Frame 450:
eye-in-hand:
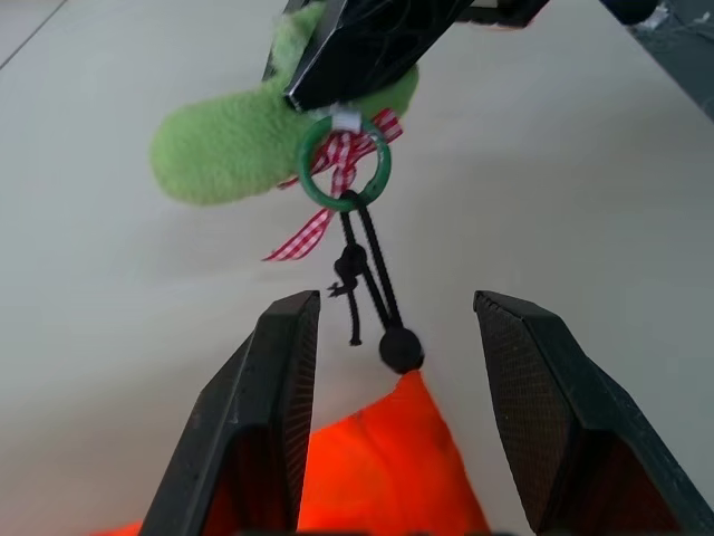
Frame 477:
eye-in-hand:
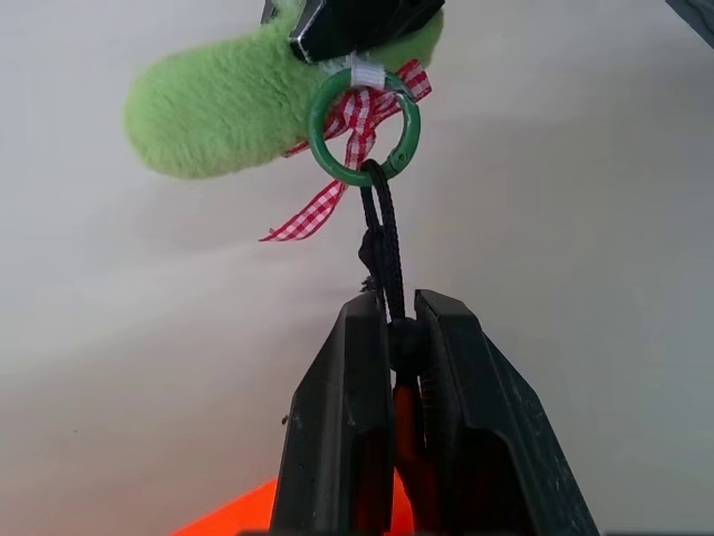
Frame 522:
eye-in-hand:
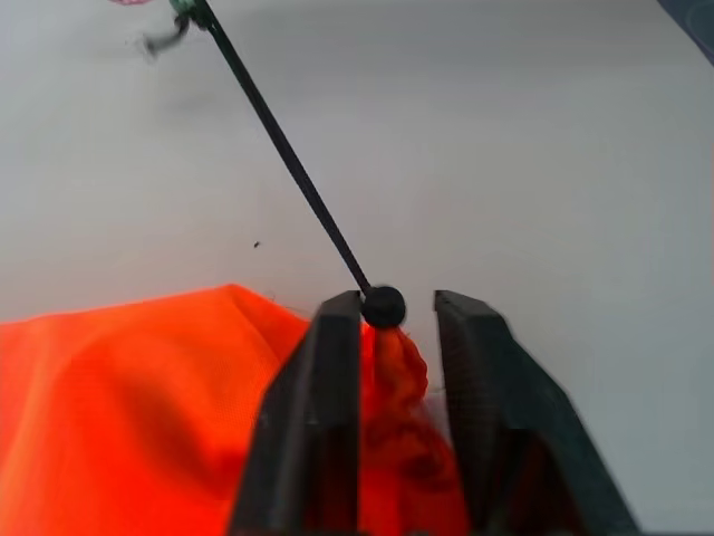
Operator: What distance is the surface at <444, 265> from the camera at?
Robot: 13.5 cm
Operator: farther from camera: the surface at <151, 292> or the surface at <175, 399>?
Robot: the surface at <151, 292>
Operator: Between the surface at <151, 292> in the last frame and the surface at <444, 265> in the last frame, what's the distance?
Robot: 9.1 cm
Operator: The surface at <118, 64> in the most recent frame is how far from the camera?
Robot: 20.0 cm
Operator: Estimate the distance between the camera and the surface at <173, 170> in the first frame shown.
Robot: 11.0 cm
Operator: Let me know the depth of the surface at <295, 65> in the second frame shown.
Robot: 10.4 cm
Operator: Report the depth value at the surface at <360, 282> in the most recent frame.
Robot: 13.2 cm
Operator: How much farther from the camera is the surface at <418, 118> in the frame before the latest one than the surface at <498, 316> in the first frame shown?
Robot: 2.0 cm
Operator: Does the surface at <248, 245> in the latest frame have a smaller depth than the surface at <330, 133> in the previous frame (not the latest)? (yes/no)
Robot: no
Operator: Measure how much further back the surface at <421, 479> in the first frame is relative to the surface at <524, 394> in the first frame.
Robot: 2.6 cm
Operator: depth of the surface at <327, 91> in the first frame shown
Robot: 10.9 cm
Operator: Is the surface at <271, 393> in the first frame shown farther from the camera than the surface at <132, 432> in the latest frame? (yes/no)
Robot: no
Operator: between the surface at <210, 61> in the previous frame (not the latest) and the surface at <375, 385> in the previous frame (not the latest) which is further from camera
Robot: the surface at <210, 61> in the previous frame (not the latest)
